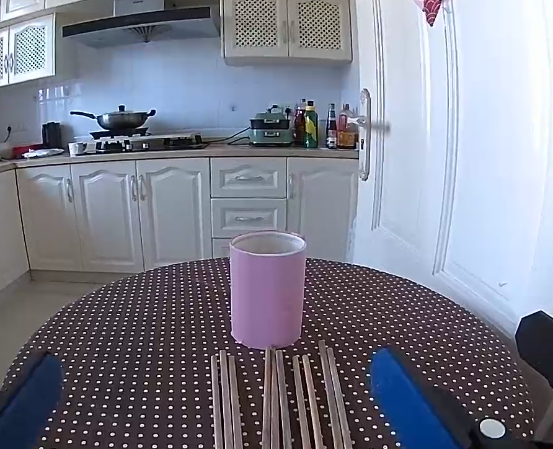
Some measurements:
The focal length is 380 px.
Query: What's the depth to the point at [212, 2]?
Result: Measured from the camera, the point at [212, 2] is 205.1 centimetres away.
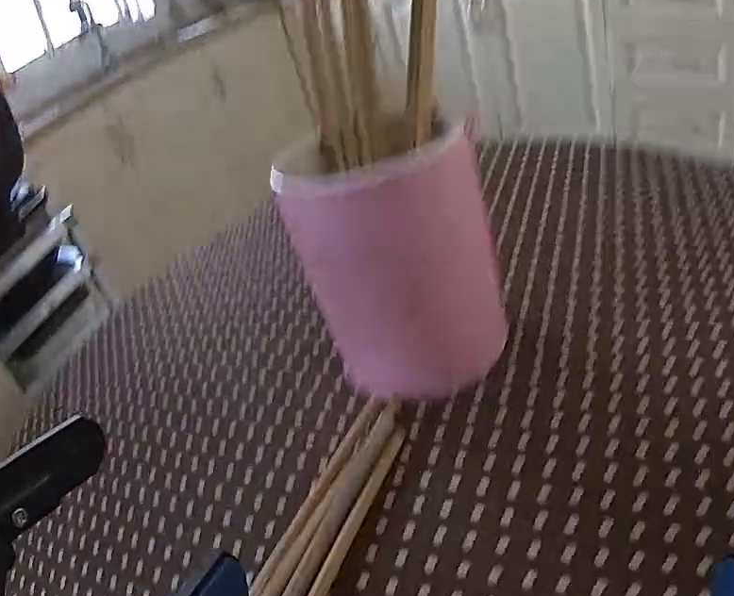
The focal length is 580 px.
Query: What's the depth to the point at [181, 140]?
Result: Measured from the camera, the point at [181, 140] is 180.2 centimetres away.
